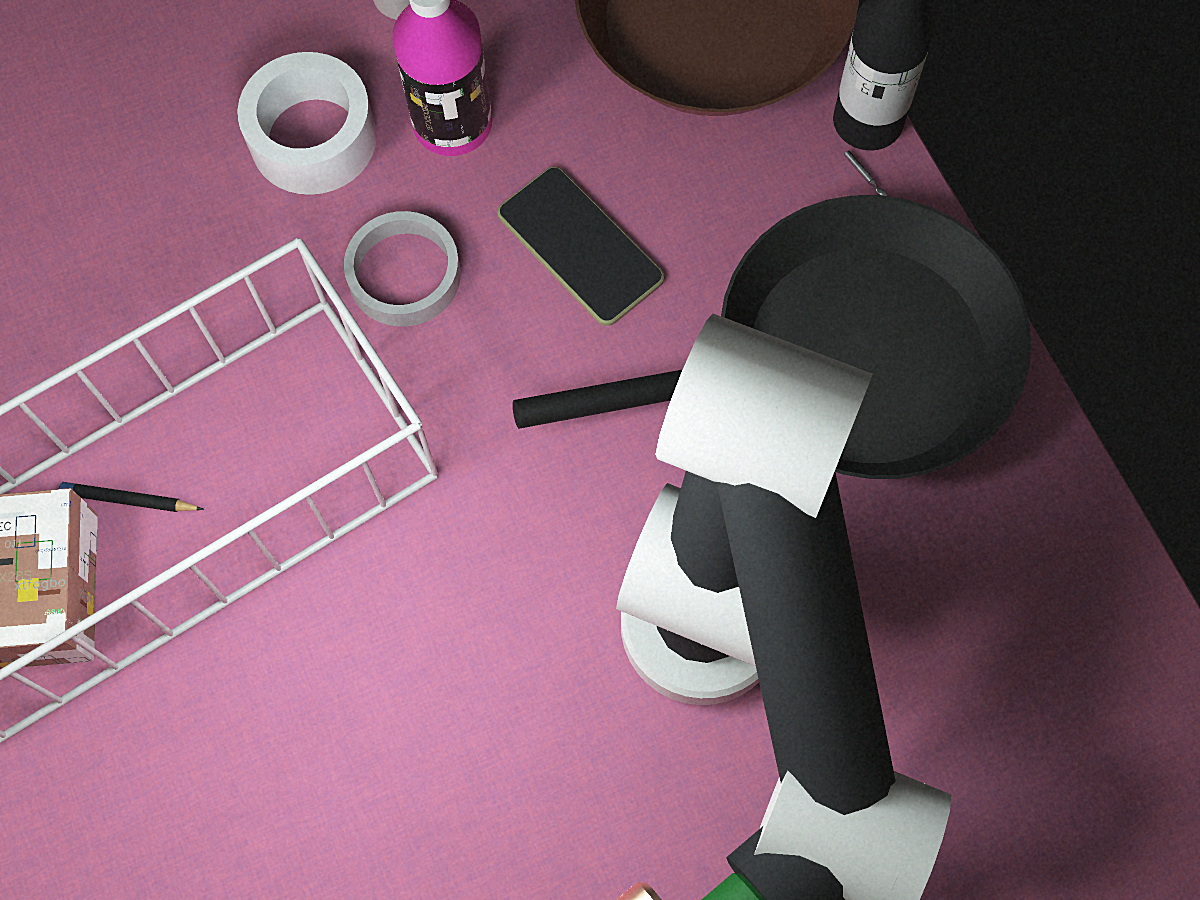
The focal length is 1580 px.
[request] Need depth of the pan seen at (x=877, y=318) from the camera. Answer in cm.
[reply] 127
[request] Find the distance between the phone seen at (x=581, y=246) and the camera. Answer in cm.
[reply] 129
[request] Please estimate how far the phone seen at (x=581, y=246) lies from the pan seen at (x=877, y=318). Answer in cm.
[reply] 25
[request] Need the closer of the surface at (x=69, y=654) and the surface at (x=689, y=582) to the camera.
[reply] surface at (x=689, y=582)
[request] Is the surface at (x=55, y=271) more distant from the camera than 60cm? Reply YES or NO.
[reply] YES
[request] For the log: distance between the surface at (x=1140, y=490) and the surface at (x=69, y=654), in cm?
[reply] 140
